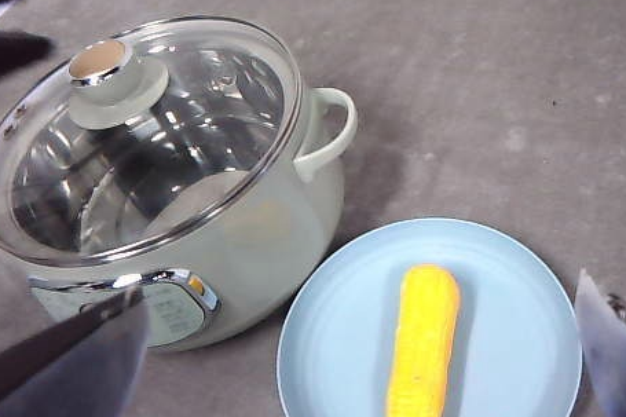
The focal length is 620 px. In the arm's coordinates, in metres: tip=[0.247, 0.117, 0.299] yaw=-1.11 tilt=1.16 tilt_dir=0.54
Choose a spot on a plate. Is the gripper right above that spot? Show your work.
Plate: at (522, 325)
Going straight down, the gripper lands: below the image
Gap right in the image ~ 0.060 m
Gap up in the image ~ 0.153 m
Image right, in the arm's axes = (cos(yaw), sin(yaw)) = (cos(-1.11), sin(-1.11)) = (0.445, -0.896)
Image up, in the arm's axes = (-sin(yaw), cos(yaw)) = (0.896, 0.445)
Move = gap right * image right + gap up * image up = 0.060 * (0.445, -0.896) + 0.153 * (0.896, 0.445) = (0.164, 0.014) m
Target = tip + move = (0.247, 0.117) + (0.164, 0.014) = (0.411, 0.131) m
Distance to move = sqrt(0.164**2 + 0.014**2) = 0.165 m
Lined up (within 0.02 m)? 0.165 >= 0.02, so no
